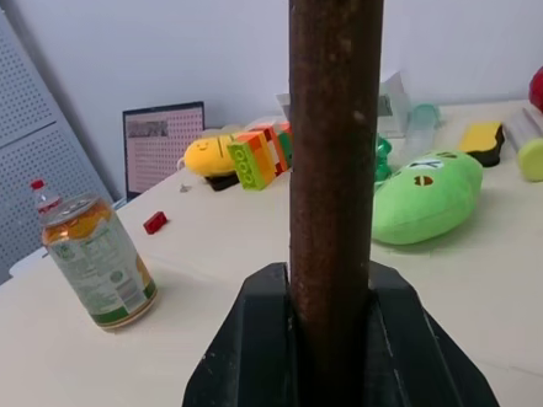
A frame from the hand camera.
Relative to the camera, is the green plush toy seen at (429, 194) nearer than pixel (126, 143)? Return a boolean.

True

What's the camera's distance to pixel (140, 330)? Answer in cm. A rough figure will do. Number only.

41

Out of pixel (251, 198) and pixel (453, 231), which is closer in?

pixel (453, 231)

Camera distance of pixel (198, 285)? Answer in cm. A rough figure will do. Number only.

44

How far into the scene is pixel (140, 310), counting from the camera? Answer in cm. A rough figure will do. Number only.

43

